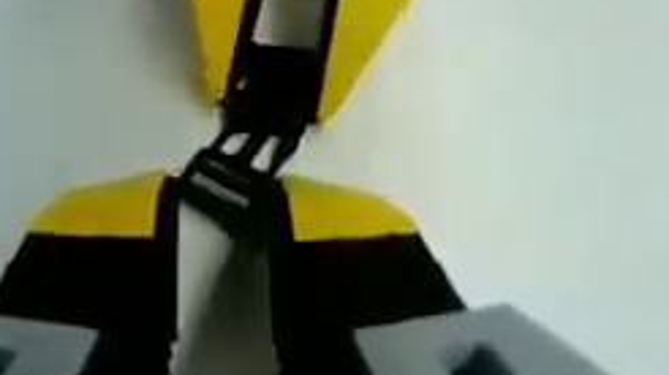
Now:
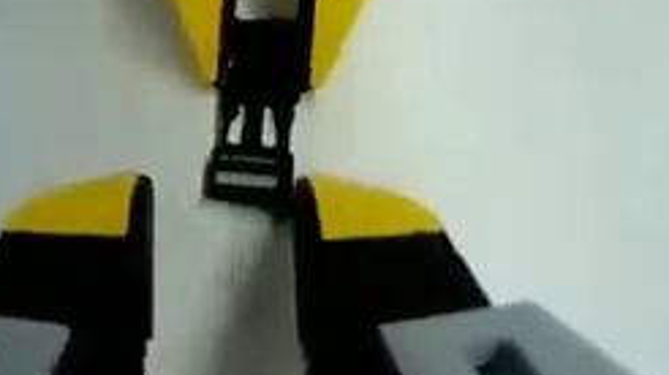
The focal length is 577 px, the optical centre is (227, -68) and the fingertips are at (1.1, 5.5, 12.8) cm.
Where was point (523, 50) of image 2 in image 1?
[544, 98]
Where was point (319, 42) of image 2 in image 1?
[333, 73]
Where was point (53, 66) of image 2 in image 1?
[65, 71]
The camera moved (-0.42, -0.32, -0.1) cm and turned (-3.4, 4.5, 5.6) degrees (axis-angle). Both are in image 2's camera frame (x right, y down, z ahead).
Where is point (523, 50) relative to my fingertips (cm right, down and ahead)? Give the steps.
Same point in image 1: (544, 98)
Lens distortion: too large to triangulate
Depth ≈ 15.2 cm
Right of the camera ≈ 8.8 cm
Down from the camera ≈ 3.5 cm
From the fingertips = (right, down, depth) − fingertips = (8.8, 3.5, 15.2) − (1.1, 5.5, 12.8) = (7.7, -2.0, 2.4) cm
Between the fingers? no
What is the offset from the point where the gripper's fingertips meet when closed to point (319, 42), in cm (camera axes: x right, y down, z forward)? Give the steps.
Same point in image 1: (333, 73)
Lens distortion: too large to triangulate
Depth ≈ 13.5 cm
Right of the camera = (x − centre x) × depth / focal length = (319 − 227) × 13.5 / 577 = 2.2 cm
Down from the camera = (y − centre y) × depth / focal length = (42 − (-68)) × 13.5 / 577 = 2.6 cm
From the fingertips = (right, down, depth) − fingertips = (2.2, 2.6, 13.5) − (1.1, 5.5, 12.8) = (1.1, -2.9, 0.7) cm
Between the fingers? no
